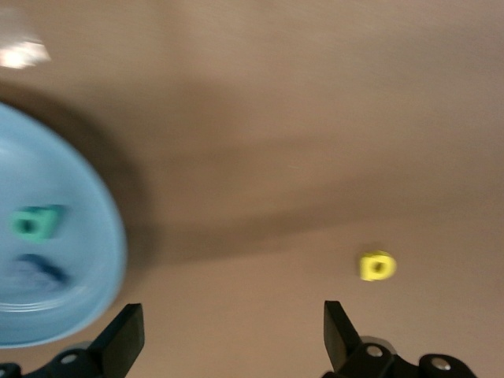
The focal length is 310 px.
Q1. Is the blue plate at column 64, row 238 beyond where the jaws end up after a 0.03 m advance along their pointing direction?
a) No b) Yes
A1. b) Yes

Q2. so is the blue plate left of the tool tip or what
a) Yes b) No
A2. a) Yes

Q3. tell me up or down in the wrist image to point at the blue plate
a) up b) down
A3. a) up

